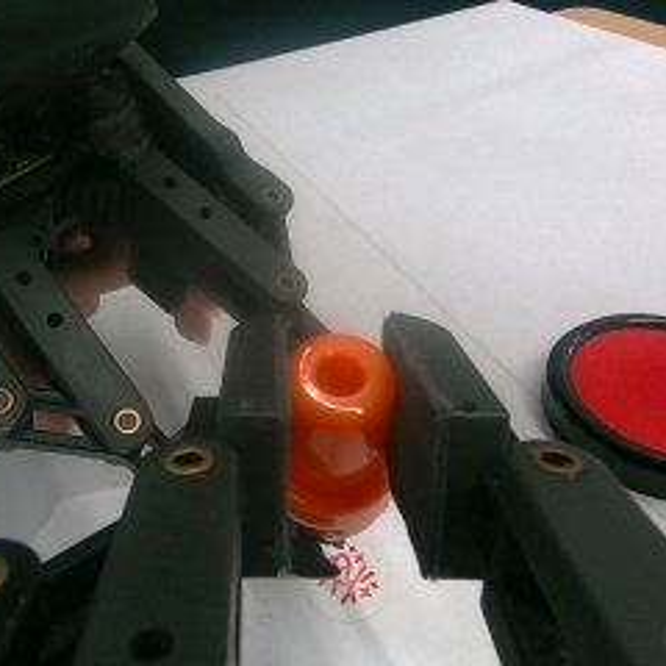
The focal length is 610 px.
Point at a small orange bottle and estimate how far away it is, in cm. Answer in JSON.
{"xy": [342, 373], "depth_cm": 9.3}
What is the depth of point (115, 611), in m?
0.05
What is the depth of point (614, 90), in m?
0.38
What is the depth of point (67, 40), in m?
0.09
